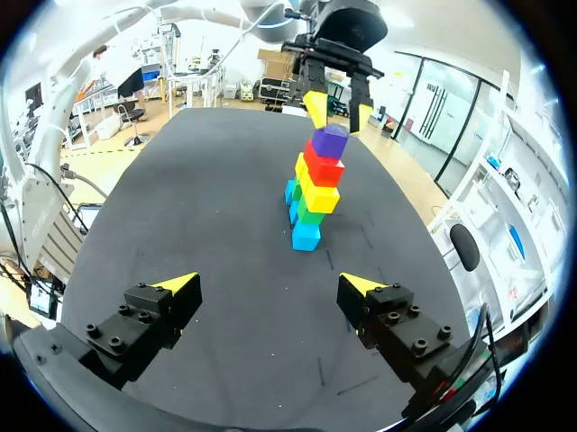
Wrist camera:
Depth comparison between the spot at pixel column 288, row 148 and the spot at pixel column 178, row 90: which is farther?
=> The spot at pixel column 178, row 90.
Which one is less deep in the scene, the spot at pixel column 279, row 293 or the spot at pixel column 214, row 230?
=> The spot at pixel column 279, row 293.
distance camera the spot at pixel column 298, row 261
Round it. Write numbers in words.
=> Twenty-four centimetres.
I need to know which is nearer the camera, the spot at pixel column 422, row 164 or the spot at pixel column 262, row 278.
=> The spot at pixel column 262, row 278.
